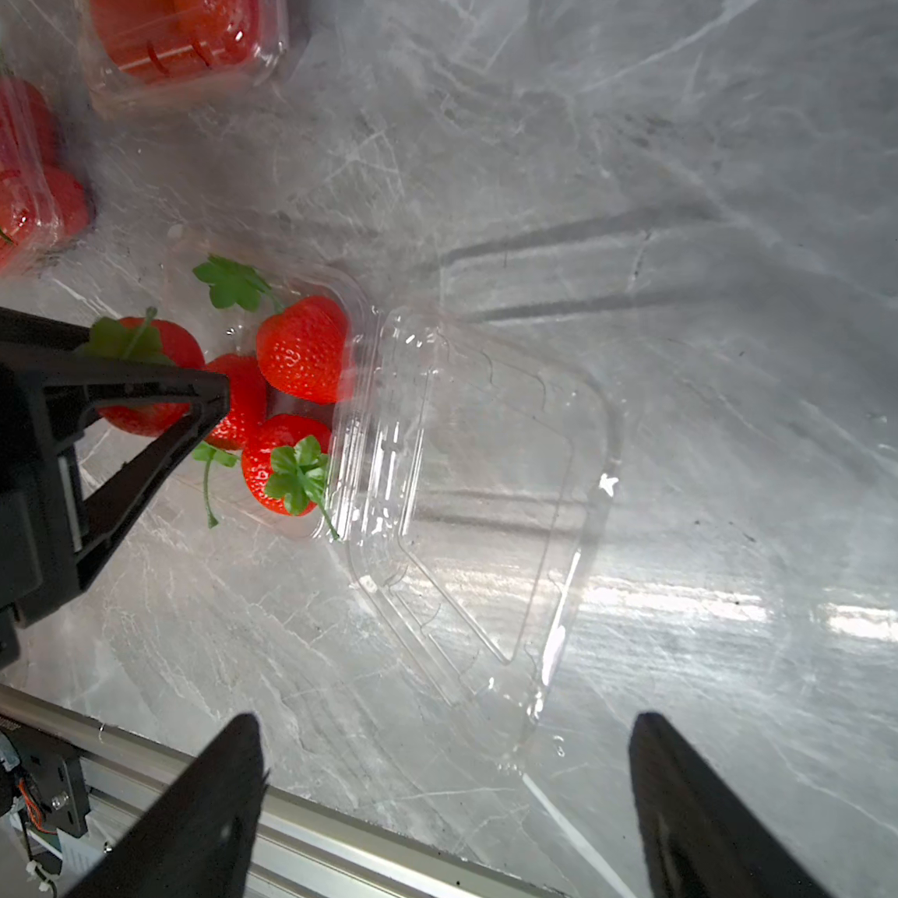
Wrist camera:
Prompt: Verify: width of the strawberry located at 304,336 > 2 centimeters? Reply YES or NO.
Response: YES

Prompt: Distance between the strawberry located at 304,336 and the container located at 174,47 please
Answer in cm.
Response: 10.8 centimeters or so.

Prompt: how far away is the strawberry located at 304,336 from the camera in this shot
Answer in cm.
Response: The camera is 19.6 centimeters from the strawberry located at 304,336.

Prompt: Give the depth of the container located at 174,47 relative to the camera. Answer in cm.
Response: 19.2 centimeters or so.

